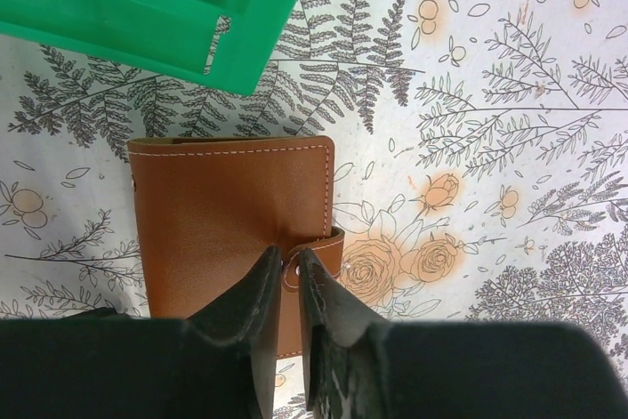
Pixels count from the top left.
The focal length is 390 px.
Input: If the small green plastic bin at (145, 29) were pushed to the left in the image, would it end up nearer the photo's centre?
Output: No.
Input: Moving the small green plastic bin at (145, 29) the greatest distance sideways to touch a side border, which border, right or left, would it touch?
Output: Right.
